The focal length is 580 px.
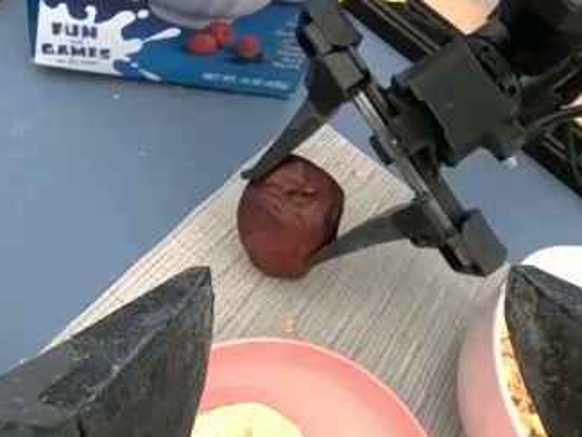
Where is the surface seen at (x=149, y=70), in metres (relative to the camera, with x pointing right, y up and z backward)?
(-0.099, 0.104, -0.408)

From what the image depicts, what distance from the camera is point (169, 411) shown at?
0.084m

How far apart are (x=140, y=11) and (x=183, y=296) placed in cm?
31.9

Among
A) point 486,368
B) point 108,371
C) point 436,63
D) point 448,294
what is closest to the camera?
point 108,371

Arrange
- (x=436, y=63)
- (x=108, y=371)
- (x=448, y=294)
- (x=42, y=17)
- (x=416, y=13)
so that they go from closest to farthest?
(x=108, y=371)
(x=436, y=63)
(x=42, y=17)
(x=448, y=294)
(x=416, y=13)

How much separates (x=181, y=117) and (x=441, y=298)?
0.747ft

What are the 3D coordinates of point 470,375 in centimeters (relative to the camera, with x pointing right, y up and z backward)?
(10.0, -8.7, -32.1)

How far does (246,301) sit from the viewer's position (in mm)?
360

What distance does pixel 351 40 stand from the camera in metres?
0.315

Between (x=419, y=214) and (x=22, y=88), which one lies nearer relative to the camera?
(x=419, y=214)

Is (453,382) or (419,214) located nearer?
(419,214)

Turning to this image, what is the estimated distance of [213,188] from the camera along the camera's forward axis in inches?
15.59

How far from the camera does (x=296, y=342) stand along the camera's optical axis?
32.2 centimetres

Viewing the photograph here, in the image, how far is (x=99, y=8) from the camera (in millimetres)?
360

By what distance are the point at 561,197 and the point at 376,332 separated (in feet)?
0.848

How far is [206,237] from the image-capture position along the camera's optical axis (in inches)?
14.74

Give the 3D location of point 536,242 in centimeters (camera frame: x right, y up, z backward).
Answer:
(20.6, -2.0, -47.9)

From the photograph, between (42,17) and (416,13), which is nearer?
(42,17)

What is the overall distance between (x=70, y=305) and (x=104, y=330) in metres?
0.263

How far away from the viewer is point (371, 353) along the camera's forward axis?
1.213 feet

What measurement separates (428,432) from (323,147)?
218mm

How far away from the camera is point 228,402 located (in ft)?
1.017

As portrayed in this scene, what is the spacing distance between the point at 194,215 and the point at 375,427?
170mm
